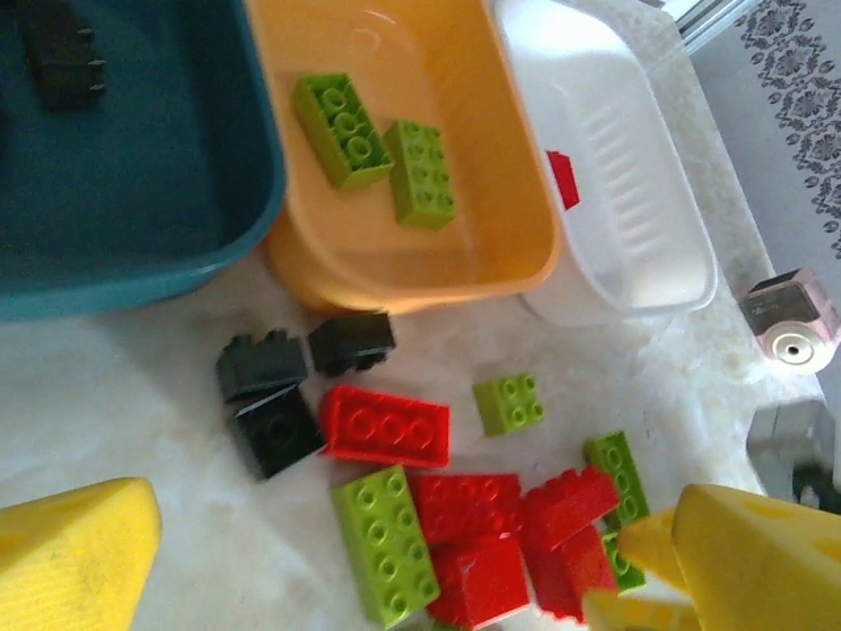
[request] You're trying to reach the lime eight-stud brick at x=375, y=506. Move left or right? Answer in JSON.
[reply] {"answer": "left"}
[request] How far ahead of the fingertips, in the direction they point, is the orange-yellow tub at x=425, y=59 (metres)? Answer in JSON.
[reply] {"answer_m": 0.34}
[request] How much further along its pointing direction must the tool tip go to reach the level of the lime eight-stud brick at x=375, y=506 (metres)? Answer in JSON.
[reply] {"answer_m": 0.11}
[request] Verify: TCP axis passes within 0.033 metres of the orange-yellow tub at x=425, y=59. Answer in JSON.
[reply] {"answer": false}
